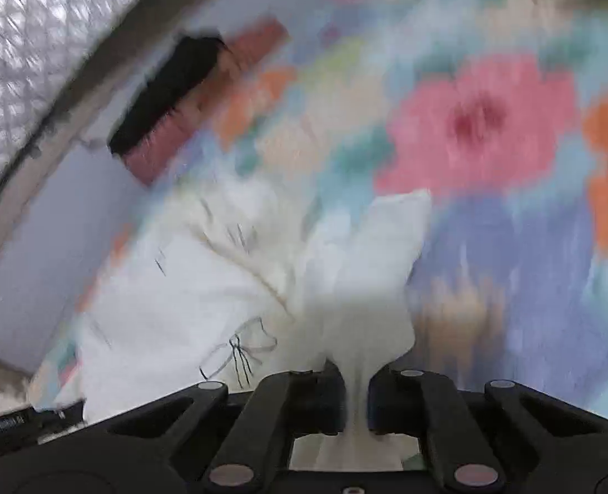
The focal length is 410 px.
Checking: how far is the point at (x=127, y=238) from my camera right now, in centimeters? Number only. 62.4
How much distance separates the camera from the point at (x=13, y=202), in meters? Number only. 0.854
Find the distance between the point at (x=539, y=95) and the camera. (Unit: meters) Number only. 0.222
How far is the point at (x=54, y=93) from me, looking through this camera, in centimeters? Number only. 81.0
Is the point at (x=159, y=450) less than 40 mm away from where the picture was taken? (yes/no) no
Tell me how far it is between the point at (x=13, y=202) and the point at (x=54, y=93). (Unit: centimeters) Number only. 28.1
